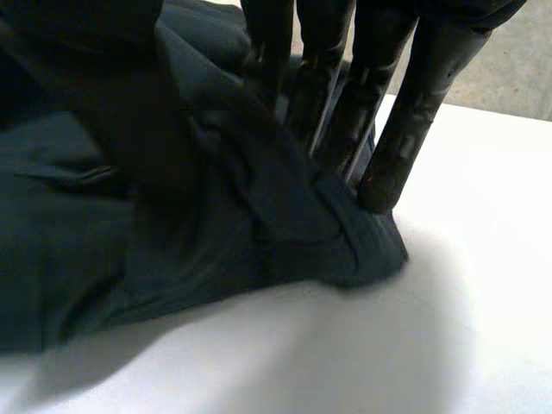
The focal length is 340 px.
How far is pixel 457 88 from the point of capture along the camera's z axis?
1.904 feet

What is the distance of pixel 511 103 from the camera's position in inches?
21.07

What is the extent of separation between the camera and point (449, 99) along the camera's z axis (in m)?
0.594

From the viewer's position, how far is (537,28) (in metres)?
0.488

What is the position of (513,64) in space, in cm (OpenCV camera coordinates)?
(37.1, -21.6, 51.9)

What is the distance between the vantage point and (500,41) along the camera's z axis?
20.52 inches

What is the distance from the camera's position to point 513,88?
0.527 metres

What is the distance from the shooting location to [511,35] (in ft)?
1.673

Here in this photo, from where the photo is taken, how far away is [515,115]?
0.536 meters

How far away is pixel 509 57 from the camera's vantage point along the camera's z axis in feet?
1.704
